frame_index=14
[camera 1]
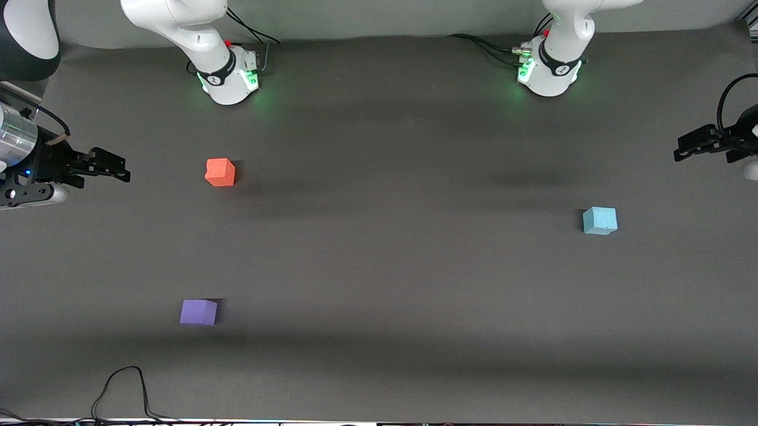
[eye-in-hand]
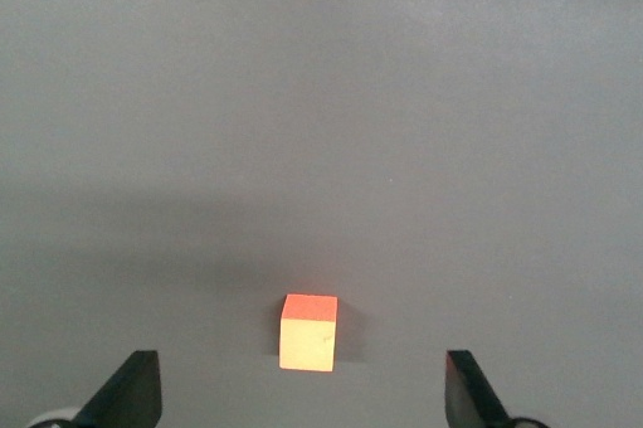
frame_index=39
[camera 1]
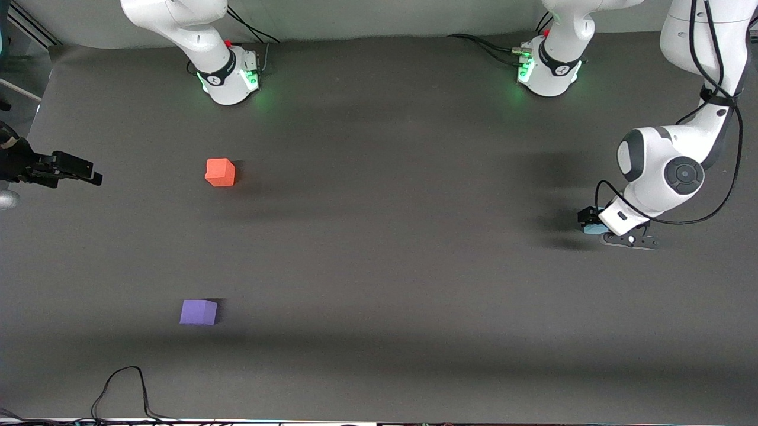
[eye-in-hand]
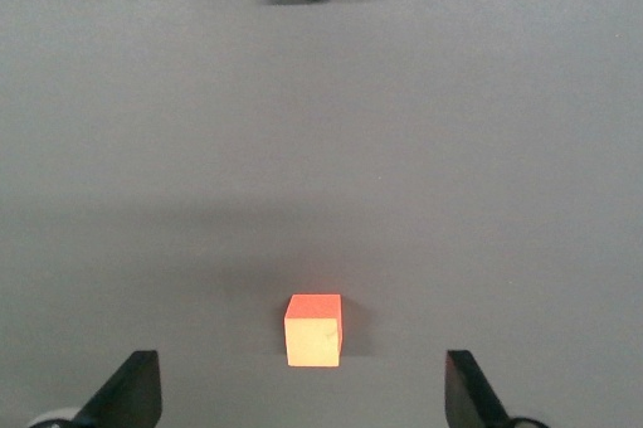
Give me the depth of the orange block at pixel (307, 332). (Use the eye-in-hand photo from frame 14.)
about 53.8cm
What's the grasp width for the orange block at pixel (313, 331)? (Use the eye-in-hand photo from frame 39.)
about 6.7cm
